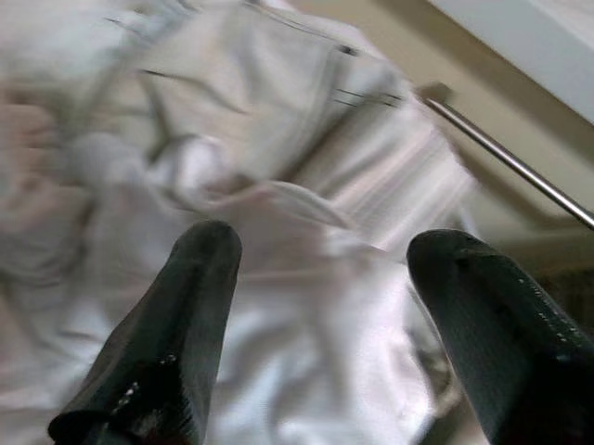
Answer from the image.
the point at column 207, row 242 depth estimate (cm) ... 8.6
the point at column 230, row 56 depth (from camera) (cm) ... 20.0
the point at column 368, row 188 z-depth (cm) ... 17.8
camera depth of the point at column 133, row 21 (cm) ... 22.5
